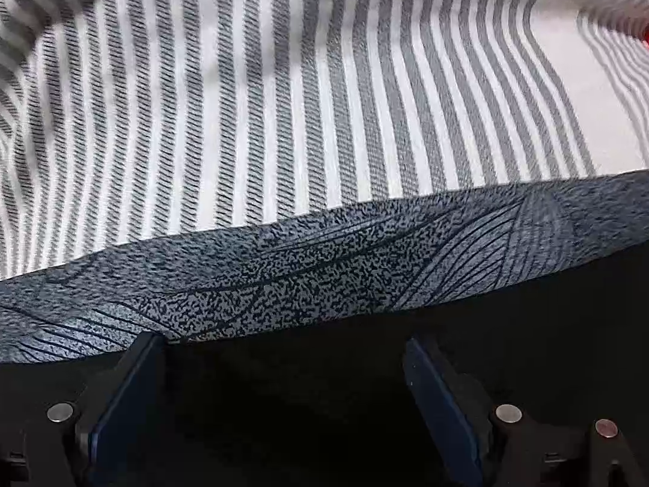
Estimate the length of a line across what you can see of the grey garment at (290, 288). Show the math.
True span ~ 4.2 cm
Endpoints: (281, 221), (296, 325)
Span in pixels = sqrt((296 - 281)**2 + (325 - 221)**2) = 105 px
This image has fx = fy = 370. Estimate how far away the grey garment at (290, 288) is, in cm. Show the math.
Depth = focal length * true span / span in pixels = 370 * 4.2 / 105 = 14.8 cm
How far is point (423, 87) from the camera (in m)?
0.153
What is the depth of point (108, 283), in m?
0.154
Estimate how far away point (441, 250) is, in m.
0.144
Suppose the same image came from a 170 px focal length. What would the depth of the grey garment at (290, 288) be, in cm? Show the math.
Depth = focal length * true span / span in pixels = 170 * 4.2 / 105 = 6.8 cm
